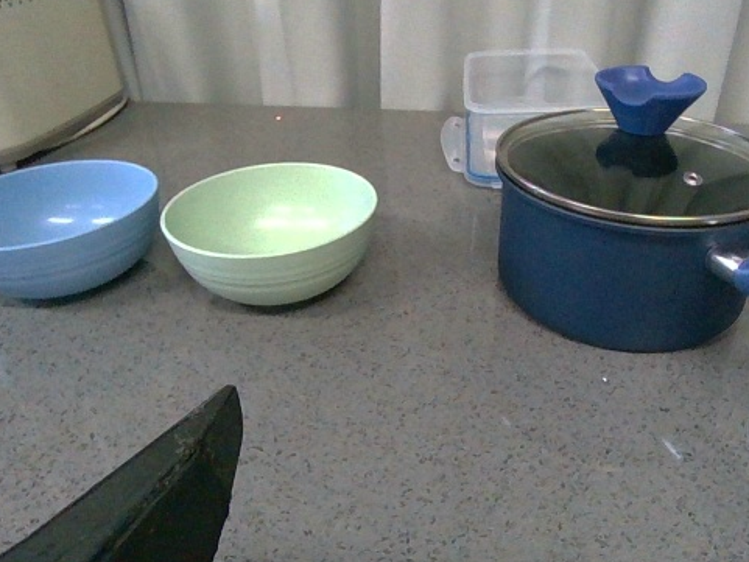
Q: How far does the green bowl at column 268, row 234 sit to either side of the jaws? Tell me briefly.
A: 0.126 metres to the left, more or less.
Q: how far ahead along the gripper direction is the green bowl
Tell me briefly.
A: Estimated 0.316 metres.
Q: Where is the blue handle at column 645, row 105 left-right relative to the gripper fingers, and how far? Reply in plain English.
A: 0.107 metres to the right to line up with the blue handle at column 645, row 105.
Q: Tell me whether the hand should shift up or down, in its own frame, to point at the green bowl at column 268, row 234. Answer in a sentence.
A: To aim directly at the green bowl at column 268, row 234, the end effector must shift, in its own frame, down.
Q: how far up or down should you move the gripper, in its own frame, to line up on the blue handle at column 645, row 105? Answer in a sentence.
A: The up/down offset of the blue handle at column 645, row 105 from the tool axis, in the gripper's own frame, is 0.024 metres down.
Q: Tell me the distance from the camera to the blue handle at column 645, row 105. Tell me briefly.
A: 0.337 metres or so.
